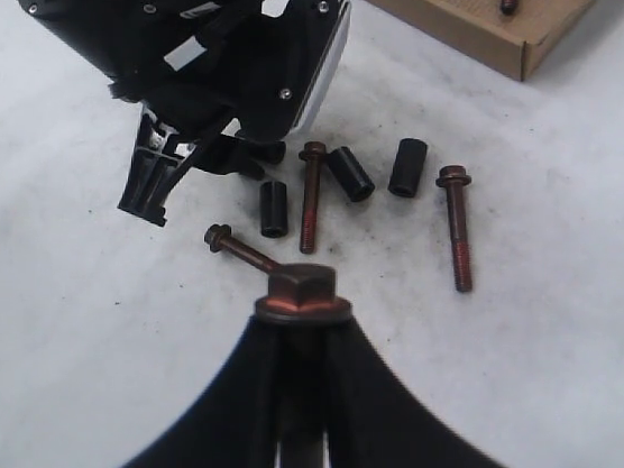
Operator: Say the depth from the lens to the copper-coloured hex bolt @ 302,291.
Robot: ~106 millimeters
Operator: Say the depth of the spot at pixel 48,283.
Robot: ~398 millimeters
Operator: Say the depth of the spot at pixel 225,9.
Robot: ~219 millimeters
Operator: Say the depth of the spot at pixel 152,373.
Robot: ~354 millimeters
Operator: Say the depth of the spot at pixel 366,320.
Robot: ~329 millimeters
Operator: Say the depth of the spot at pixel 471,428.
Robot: ~296 millimeters
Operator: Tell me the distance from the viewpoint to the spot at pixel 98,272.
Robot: ~390 millimeters
